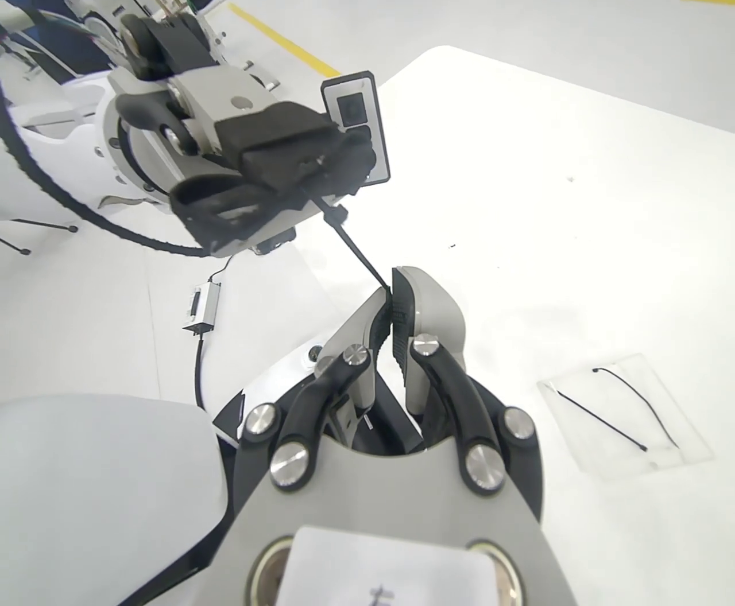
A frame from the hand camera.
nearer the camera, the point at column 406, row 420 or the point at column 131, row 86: point at column 131, row 86
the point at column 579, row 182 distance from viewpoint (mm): 391
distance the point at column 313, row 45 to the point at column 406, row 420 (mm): 3303
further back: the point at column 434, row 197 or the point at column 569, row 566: point at column 434, row 197
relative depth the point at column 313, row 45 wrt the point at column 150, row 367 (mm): 1022
